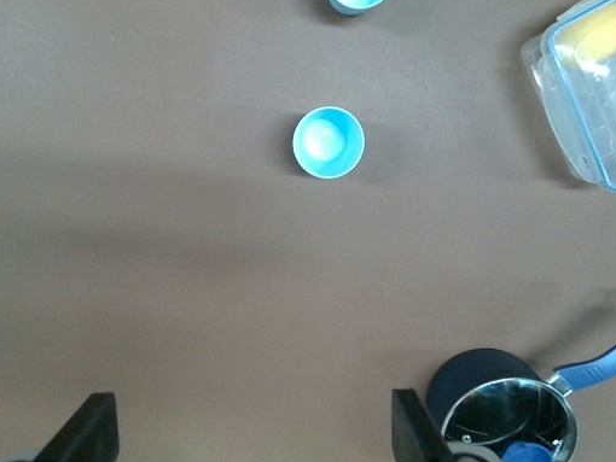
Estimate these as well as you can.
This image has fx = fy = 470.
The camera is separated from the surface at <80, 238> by 23.8 inches.
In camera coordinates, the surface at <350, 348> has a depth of 25.5 inches.
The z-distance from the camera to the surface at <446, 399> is 23.6 inches.
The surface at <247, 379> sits 25.8 inches from the camera.
